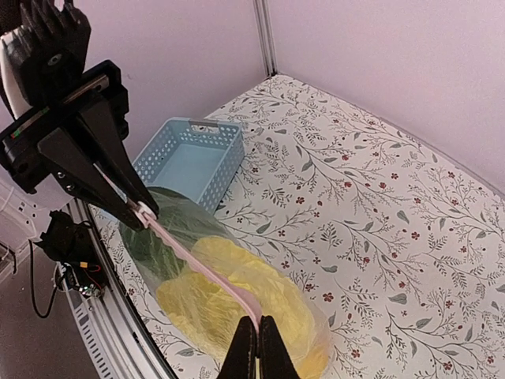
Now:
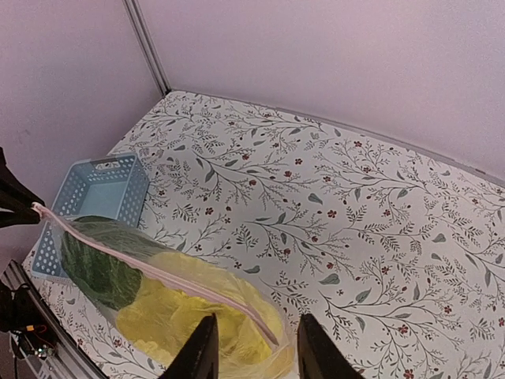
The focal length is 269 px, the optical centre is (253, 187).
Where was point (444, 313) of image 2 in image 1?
[486, 362]
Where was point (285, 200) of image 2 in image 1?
[375, 210]
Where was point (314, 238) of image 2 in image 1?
[394, 254]
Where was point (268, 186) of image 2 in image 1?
[362, 192]
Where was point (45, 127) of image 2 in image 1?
[148, 76]
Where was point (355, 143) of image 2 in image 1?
[449, 173]
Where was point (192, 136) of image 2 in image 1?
[295, 123]
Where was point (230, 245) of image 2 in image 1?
[313, 239]
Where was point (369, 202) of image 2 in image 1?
[450, 234]
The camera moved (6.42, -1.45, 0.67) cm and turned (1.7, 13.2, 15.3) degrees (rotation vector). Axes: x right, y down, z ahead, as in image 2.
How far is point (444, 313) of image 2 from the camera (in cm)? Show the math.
Same point in image 1: (486, 362)
Lens distortion: too large to triangulate
Depth ≈ 33.4 cm
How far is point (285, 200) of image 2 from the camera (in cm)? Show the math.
Same point in image 1: (375, 210)
Lens distortion: too large to triangulate
Depth ≈ 51.3 cm
